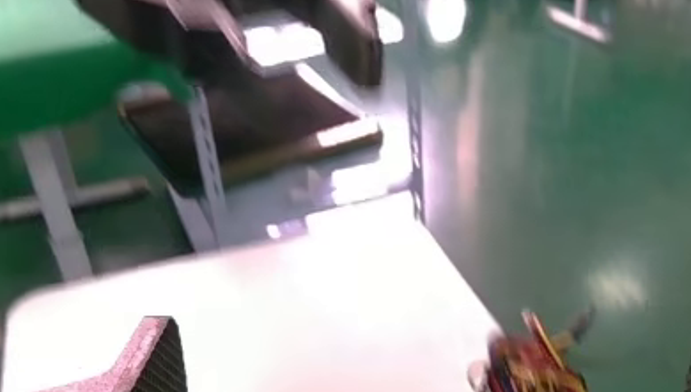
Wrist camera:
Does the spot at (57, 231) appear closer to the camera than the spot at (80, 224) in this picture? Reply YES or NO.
YES
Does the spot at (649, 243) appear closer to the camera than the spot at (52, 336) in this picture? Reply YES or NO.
NO
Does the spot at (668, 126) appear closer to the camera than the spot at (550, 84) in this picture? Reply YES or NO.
YES
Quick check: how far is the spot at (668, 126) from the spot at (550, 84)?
About 58 centimeters, straight-line.
